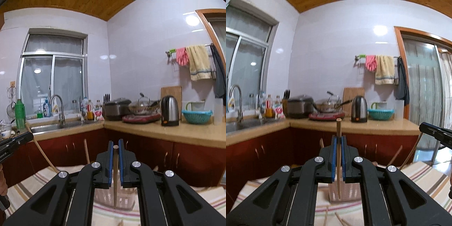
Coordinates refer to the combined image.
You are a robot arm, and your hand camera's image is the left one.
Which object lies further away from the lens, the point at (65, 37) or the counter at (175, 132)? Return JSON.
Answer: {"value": "point at (65, 37)"}
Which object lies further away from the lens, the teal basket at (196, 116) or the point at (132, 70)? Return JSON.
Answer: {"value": "point at (132, 70)"}
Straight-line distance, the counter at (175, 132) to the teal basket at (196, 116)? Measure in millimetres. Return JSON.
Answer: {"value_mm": 268}
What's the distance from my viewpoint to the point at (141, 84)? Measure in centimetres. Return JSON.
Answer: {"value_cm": 134.1}
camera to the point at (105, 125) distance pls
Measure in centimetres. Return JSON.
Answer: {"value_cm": 105.9}
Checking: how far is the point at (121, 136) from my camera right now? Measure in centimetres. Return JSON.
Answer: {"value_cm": 88.9}
